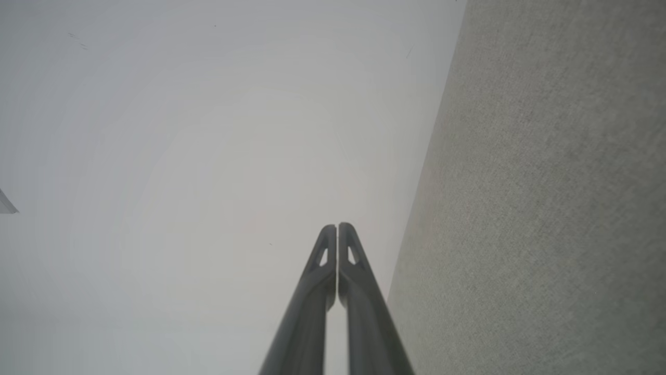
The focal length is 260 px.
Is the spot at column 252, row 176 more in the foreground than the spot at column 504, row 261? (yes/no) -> No.
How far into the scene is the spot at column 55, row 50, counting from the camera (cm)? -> 43.7 cm from the camera.
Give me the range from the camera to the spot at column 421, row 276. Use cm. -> 38.2 cm.
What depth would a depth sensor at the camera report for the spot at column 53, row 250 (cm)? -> I'd say 64.0 cm.
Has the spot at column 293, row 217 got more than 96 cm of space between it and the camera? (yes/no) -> No.
